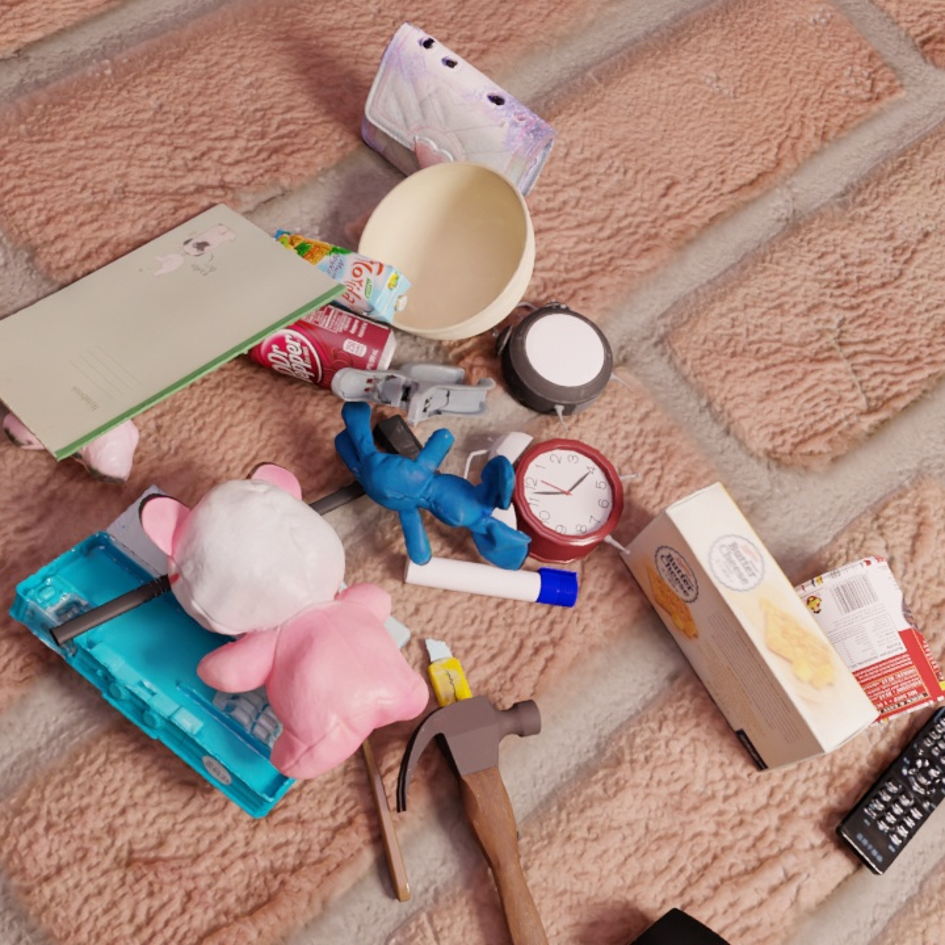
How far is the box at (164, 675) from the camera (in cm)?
85.9
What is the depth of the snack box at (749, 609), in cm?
91.3
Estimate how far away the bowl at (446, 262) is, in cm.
99.0
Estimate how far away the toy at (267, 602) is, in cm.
80.5
